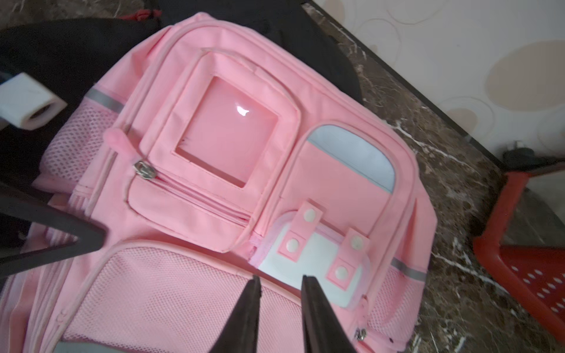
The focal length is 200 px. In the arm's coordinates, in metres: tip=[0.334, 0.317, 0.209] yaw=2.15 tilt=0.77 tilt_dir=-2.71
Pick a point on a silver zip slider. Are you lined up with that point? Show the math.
Silver zip slider: at (146, 172)
Spot straight below the gripper: (267, 263)
Gap right in the picture ≈ -0.103 m
Gap up in the picture ≈ 0.069 m
Picture right, in the arm's axes = (cos(yaw), sin(yaw)) = (cos(2.15), sin(2.15)) = (-0.547, 0.837)
Picture up, in the arm's axes = (-sin(yaw), cos(yaw)) = (-0.837, -0.547)
Move = gap right × picture right + gap up × picture up = -0.103 × (-0.547, 0.837) + 0.069 × (-0.837, -0.547) = (-0.001, -0.124) m
New position = tip + move = (0.334, 0.317) + (-0.001, -0.124) = (0.333, 0.193) m
Length of the move = √((-0.001)² + (-0.124)²) = 0.124 m
Lined up (within 0.02 m)? 0.124 ≥ 0.02, so no
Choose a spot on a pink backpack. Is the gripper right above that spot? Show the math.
Pink backpack: at (234, 171)
Spot straight below the gripper: (267, 263)
Gap right in the picture ≈ -0.035 m
Gap up in the picture ≈ 0.079 m
Picture right, in the arm's axes = (cos(yaw), sin(yaw)) = (cos(2.15), sin(2.15)) = (-0.547, 0.837)
Picture up, in the arm's axes = (-sin(yaw), cos(yaw)) = (-0.837, -0.547)
Move = gap right × picture right + gap up × picture up = -0.035 × (-0.547, 0.837) + 0.079 × (-0.837, -0.547) = (-0.047, -0.073) m
New position = tip + move = (0.334, 0.317) + (-0.047, -0.073) = (0.287, 0.244) m
Length of the move = √((-0.047)² + (-0.073)²) = 0.087 m
Lined up (within 0.02 m)? 0.087 ≥ 0.02, so no
